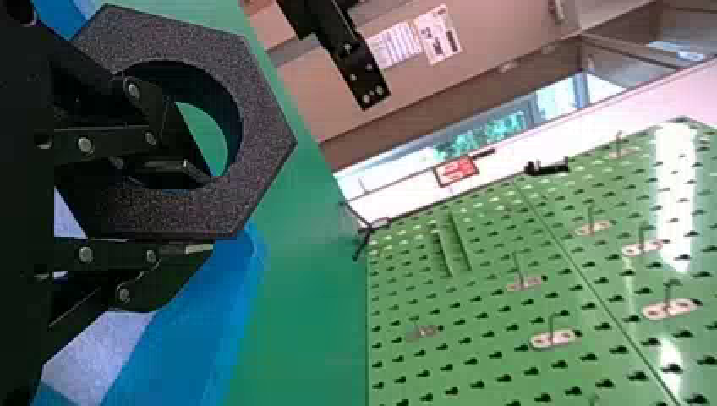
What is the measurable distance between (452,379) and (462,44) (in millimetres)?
2158

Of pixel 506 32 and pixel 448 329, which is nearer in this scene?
pixel 448 329

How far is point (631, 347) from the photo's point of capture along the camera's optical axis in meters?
0.619

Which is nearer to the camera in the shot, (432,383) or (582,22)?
(432,383)

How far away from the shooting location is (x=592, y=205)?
897mm

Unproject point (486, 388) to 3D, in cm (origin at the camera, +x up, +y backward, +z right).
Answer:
(-33.6, -66.9, 23.2)

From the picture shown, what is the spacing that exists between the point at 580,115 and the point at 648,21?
136.5 centimetres

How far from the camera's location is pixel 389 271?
3.432 ft

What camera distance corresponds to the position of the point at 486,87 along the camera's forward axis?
246.5 cm

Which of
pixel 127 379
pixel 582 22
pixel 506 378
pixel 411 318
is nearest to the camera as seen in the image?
pixel 127 379

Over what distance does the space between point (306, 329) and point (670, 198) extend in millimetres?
859

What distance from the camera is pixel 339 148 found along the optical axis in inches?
106.64

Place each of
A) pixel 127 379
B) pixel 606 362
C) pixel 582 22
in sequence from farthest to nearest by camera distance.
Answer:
pixel 582 22, pixel 606 362, pixel 127 379

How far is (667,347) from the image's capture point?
596 millimetres

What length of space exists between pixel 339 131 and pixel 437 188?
1.284 metres

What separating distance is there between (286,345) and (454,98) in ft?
7.578

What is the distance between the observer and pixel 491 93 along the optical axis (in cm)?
248.6

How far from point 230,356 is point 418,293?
2.320 feet

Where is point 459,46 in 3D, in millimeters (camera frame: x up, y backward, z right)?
(1020, -2320, 631)

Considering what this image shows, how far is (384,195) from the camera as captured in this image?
170.3 centimetres

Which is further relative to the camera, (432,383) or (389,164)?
(389,164)

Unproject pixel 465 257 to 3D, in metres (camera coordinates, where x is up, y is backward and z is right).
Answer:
(-0.136, -0.960, 0.278)

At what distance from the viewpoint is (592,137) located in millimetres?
1329
